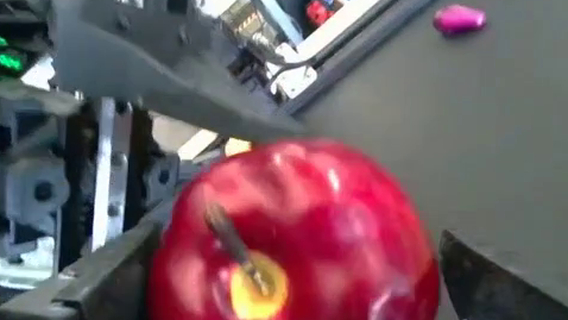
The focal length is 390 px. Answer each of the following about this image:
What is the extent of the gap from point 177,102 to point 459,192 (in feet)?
0.88

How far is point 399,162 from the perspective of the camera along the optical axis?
376 millimetres

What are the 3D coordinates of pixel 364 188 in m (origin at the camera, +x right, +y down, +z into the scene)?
(0.017, 0.006, 0.084)

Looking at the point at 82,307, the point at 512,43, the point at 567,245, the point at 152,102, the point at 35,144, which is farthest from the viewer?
the point at 512,43

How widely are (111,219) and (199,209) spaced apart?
0.08 meters

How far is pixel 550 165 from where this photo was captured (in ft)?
0.90

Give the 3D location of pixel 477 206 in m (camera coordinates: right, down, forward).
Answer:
(0.147, 0.035, 0.291)

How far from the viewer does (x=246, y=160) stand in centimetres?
9.0

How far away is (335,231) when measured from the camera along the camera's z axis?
77 millimetres

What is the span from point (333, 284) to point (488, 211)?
0.25 metres

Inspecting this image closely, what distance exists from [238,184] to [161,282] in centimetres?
2.7

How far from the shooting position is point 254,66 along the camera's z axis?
1.753ft

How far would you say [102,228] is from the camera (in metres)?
0.15

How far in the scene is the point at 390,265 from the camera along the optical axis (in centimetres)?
7.6

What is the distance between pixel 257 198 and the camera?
0.267ft

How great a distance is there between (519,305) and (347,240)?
35 millimetres

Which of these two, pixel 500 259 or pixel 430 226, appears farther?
pixel 430 226

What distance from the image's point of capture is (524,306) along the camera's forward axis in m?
0.07

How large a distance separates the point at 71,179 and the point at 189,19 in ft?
0.24

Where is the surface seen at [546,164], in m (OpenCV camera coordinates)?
(0.189, 0.004, 0.275)

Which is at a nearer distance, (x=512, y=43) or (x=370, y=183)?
(x=370, y=183)

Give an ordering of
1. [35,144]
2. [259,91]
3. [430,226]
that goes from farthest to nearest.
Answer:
[259,91], [430,226], [35,144]

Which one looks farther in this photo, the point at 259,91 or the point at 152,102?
the point at 259,91
